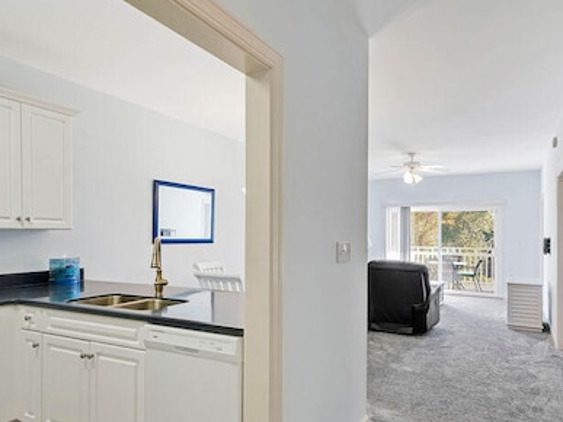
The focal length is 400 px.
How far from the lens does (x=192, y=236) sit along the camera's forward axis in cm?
511

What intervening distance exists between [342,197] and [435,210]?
7372mm

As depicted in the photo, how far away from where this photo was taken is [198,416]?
1.86m

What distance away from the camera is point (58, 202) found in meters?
3.33

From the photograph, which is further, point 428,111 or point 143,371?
point 428,111

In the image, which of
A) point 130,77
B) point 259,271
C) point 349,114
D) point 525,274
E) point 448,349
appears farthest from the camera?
point 525,274

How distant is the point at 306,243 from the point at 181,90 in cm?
261

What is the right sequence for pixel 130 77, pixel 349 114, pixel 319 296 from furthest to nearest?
pixel 130 77, pixel 349 114, pixel 319 296

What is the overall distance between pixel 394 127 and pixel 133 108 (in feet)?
9.60

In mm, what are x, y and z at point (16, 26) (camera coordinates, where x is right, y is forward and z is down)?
(-1702, 2832, -1178)

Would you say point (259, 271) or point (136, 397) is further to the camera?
point (136, 397)

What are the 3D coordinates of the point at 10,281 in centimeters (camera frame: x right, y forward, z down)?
(-205, 319, 55)

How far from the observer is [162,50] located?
307 centimetres

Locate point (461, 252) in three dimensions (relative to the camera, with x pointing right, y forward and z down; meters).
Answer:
(4.01, 8.67, 0.93)

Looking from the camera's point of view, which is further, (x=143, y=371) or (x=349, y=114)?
(x=349, y=114)

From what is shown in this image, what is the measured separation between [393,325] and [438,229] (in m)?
4.49

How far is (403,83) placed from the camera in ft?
11.5

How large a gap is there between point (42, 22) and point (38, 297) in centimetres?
175

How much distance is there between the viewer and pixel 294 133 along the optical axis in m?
1.87

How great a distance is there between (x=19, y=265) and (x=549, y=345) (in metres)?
5.35

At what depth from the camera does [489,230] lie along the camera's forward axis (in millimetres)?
8394

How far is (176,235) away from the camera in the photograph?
4.84m

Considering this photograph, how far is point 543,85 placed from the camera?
3.46m
